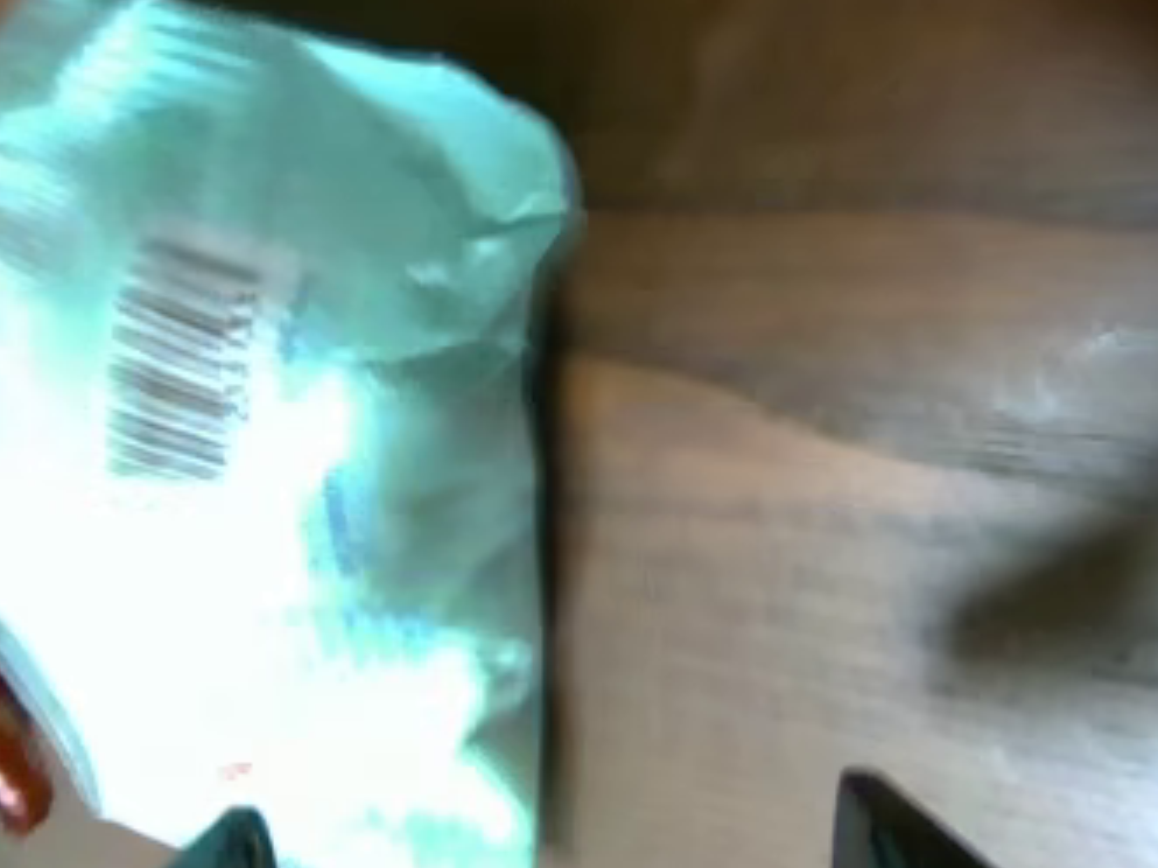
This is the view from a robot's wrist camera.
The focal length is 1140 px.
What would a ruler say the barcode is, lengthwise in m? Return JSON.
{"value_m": 0.019}
